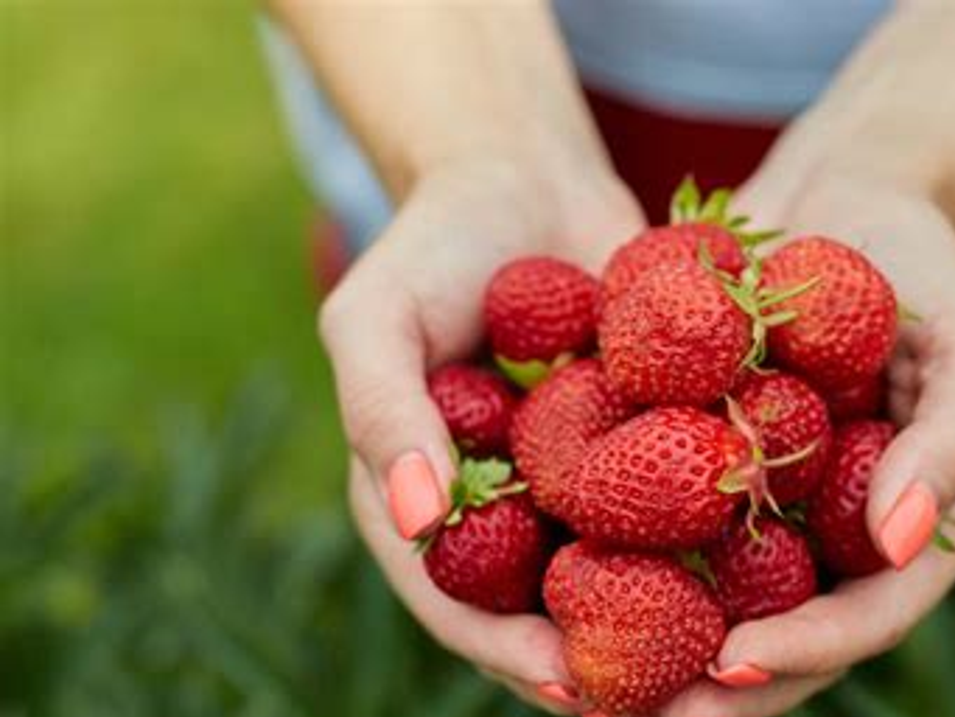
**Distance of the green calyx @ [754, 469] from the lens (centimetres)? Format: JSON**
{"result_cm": 57.1}

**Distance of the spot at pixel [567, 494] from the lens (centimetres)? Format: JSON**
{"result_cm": 58.0}

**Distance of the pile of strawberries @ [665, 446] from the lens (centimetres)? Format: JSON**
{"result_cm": 56.7}

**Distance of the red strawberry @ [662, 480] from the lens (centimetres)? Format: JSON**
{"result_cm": 56.3}

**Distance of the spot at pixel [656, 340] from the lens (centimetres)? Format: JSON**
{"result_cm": 57.9}

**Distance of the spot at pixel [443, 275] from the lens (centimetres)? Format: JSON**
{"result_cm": 62.9}

